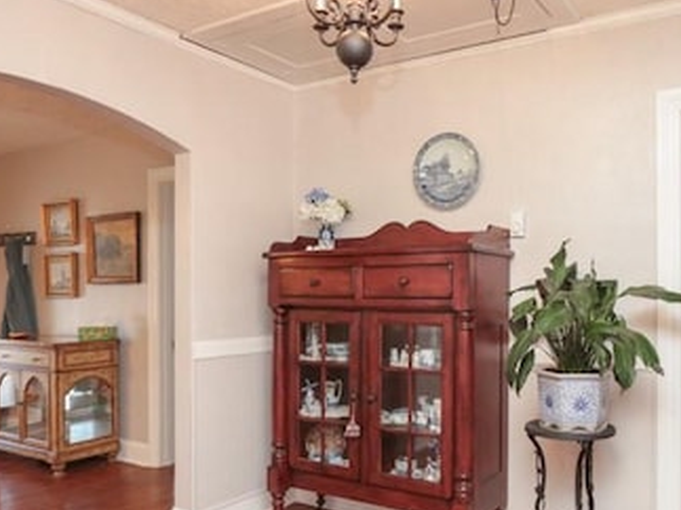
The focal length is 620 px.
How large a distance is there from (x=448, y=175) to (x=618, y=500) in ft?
5.59

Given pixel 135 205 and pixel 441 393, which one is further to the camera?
pixel 135 205

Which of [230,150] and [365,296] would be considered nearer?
[365,296]

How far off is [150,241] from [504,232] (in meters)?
2.76

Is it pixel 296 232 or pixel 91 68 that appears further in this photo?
pixel 296 232

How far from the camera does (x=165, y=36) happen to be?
316 centimetres

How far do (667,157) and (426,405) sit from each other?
1.47m

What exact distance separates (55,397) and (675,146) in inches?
162

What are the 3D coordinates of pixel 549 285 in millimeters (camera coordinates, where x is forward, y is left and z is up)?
(2310, -821, -120)

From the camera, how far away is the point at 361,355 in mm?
2843

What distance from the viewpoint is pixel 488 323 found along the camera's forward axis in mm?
2649

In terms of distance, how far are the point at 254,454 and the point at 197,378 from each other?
564 mm

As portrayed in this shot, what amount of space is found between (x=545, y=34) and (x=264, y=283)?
193 centimetres

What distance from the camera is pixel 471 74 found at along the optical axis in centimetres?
301

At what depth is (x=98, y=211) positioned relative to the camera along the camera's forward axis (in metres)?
5.12

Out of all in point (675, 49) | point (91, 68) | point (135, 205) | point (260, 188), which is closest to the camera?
point (675, 49)

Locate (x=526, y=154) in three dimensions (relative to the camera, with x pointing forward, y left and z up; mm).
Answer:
(2807, -872, 464)

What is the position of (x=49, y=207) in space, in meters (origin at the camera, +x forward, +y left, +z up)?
(5.46, 2.27, 0.35)

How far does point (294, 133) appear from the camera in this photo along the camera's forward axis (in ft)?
12.2

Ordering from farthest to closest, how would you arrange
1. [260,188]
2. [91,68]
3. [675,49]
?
[260,188], [91,68], [675,49]

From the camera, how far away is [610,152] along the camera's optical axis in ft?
8.39

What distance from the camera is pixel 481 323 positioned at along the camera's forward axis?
8.50ft

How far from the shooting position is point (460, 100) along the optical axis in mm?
3040
